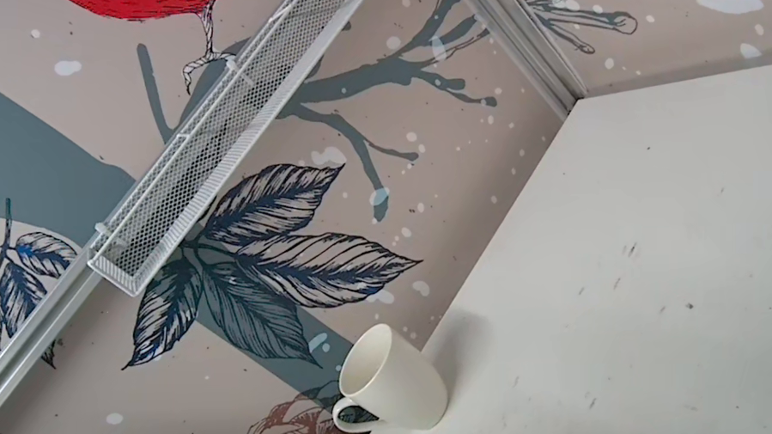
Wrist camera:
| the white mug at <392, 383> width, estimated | 4.3 inches |
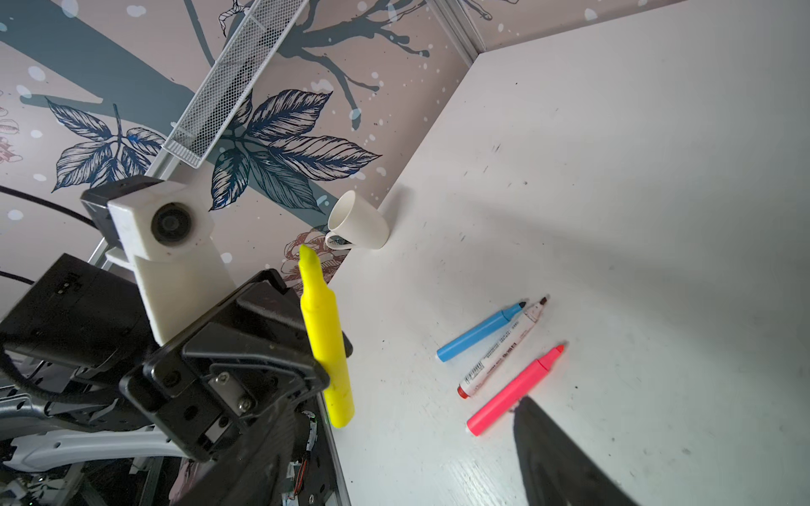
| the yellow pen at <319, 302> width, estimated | 0.6 inches |
